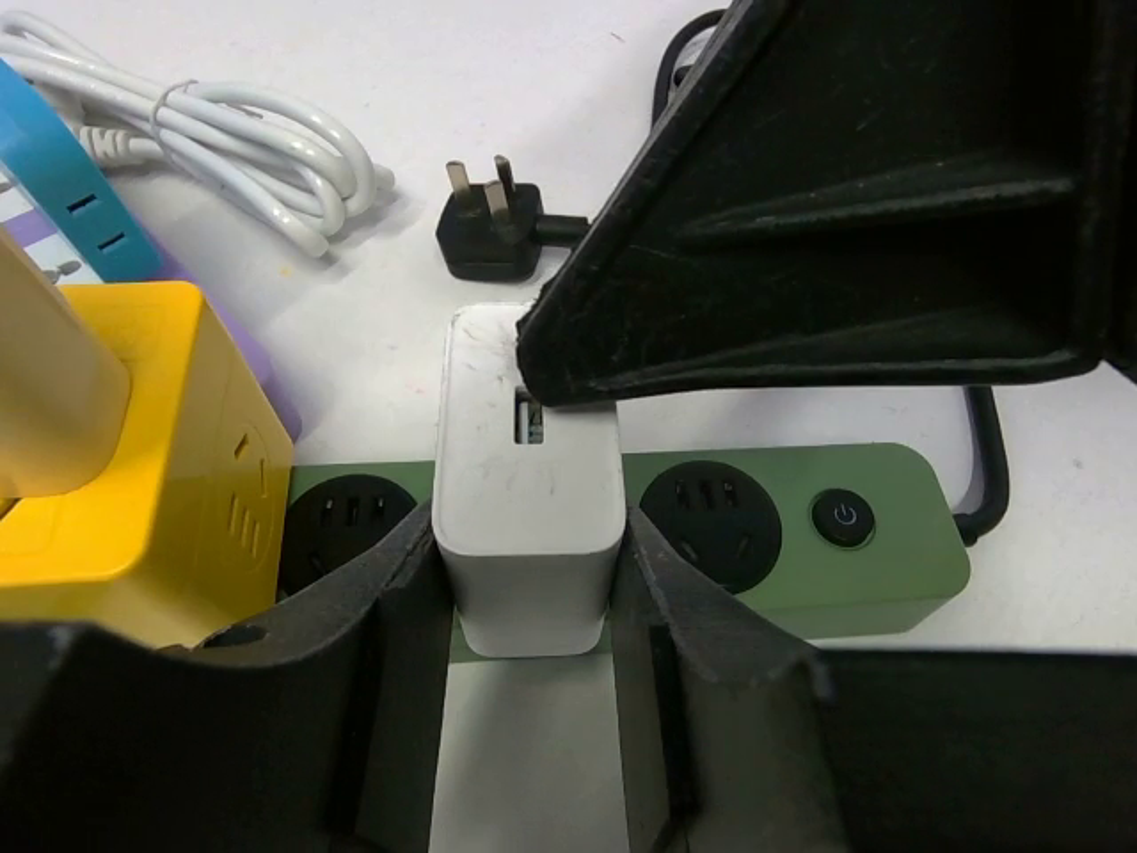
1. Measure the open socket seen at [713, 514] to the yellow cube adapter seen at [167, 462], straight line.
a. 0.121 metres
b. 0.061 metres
a
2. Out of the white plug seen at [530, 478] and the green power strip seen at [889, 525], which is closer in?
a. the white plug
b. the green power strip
a
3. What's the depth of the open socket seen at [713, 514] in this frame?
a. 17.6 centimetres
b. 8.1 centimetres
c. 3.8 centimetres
a
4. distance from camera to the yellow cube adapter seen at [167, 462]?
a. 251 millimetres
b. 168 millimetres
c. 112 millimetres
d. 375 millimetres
c
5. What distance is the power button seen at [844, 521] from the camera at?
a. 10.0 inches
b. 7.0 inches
b
